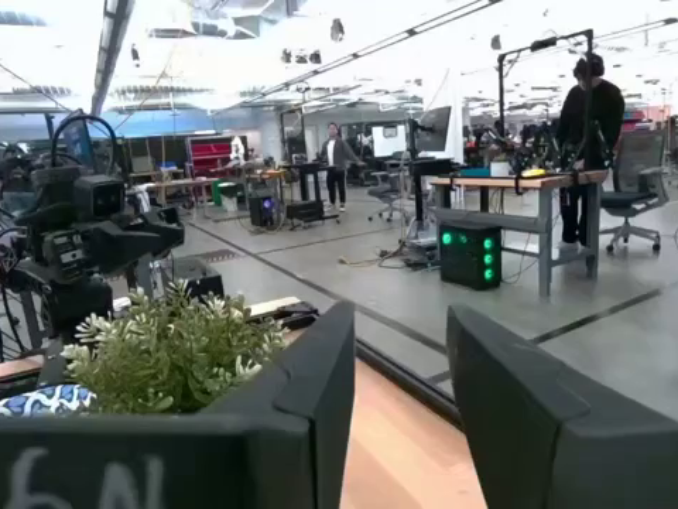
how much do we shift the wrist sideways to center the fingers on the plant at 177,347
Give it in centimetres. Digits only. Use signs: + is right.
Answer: -11.9
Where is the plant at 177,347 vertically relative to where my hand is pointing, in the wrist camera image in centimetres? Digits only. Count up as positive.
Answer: -9.8
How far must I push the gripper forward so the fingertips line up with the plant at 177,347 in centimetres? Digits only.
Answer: 14.8
